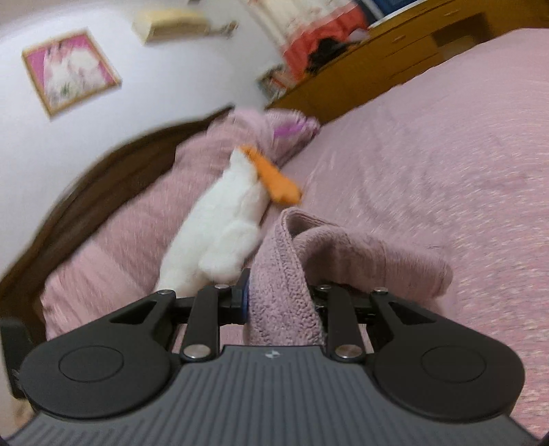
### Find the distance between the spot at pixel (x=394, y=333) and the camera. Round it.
0.06 meters

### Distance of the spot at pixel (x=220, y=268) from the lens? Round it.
0.59 meters

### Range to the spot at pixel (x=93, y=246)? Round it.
0.66 meters

